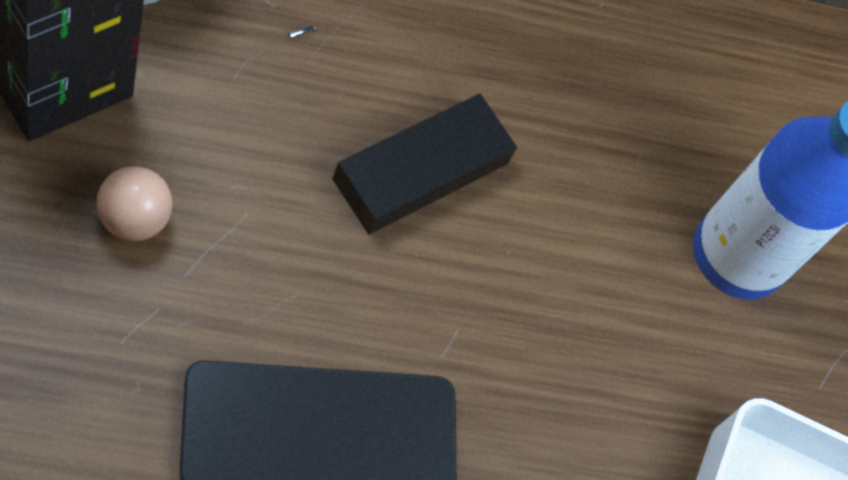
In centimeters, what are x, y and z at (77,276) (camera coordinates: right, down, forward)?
(-19.8, 2.1, 95.6)

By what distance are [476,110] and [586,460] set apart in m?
0.224

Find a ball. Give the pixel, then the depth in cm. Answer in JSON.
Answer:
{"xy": [134, 203], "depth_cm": 93.8}

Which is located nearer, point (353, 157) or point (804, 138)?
point (804, 138)

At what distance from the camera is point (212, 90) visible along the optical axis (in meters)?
1.023

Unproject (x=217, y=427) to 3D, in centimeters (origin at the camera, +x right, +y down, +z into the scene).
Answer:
(-11.5, 10.4, 92.9)

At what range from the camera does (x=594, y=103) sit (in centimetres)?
107.8

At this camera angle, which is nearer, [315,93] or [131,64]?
[131,64]

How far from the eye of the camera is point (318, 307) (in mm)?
980

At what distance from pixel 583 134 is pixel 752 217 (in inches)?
5.60

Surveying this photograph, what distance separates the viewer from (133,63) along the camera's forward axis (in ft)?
3.186

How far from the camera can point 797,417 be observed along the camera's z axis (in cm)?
96.8

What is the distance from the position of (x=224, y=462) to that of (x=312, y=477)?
4.9cm

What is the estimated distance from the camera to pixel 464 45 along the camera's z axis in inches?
42.31

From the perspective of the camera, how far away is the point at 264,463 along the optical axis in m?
0.926

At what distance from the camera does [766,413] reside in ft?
3.206

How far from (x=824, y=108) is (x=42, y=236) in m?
0.517
